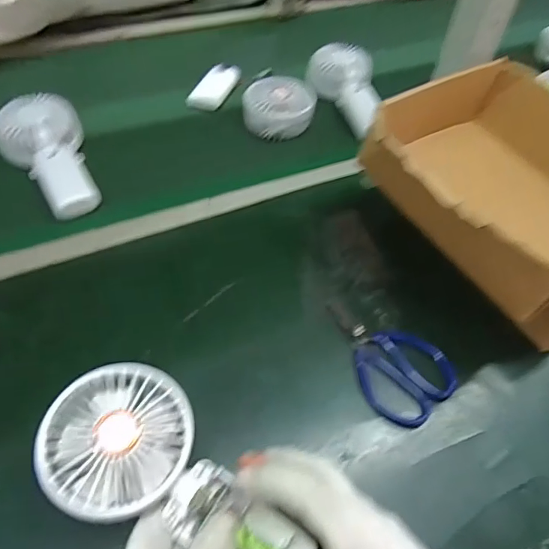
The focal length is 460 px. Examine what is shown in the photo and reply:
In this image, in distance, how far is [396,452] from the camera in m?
0.361

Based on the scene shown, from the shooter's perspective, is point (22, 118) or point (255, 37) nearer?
point (22, 118)

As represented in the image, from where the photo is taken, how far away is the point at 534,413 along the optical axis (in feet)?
1.308

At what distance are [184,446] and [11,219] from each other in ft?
2.106

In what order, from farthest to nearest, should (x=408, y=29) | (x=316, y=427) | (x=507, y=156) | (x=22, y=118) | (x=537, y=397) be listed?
(x=408, y=29)
(x=22, y=118)
(x=507, y=156)
(x=537, y=397)
(x=316, y=427)

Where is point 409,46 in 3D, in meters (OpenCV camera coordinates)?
(0.288, -0.485, 0.984)

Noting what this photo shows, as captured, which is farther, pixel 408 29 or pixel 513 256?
pixel 408 29

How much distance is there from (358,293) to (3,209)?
2.029 feet

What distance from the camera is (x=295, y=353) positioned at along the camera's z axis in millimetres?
401

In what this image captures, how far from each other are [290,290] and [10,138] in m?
0.357

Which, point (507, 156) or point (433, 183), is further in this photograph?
point (433, 183)

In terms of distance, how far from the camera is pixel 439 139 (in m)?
0.504

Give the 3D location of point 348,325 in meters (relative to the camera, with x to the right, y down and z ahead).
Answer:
(0.067, 0.046, 0.421)

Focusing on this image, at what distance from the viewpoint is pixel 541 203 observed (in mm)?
469

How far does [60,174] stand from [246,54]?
512mm

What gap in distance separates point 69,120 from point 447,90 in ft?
1.414

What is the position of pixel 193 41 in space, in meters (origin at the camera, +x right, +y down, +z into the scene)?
(-0.147, -0.421, 0.836)

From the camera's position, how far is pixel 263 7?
2.680 ft

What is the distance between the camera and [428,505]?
33.2cm

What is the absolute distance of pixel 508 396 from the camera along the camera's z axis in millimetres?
411

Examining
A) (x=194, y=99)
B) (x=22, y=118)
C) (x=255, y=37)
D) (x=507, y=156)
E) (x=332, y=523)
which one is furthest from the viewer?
(x=255, y=37)

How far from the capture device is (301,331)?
0.416 metres

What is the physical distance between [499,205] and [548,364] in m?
0.171
